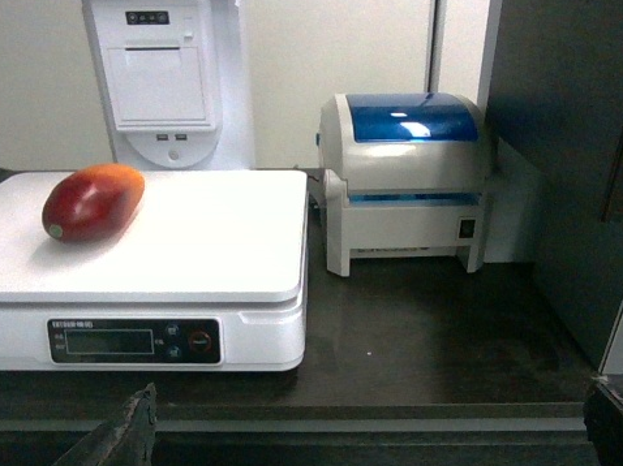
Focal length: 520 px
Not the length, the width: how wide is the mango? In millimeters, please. 75
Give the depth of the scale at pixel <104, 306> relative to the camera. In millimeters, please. 386
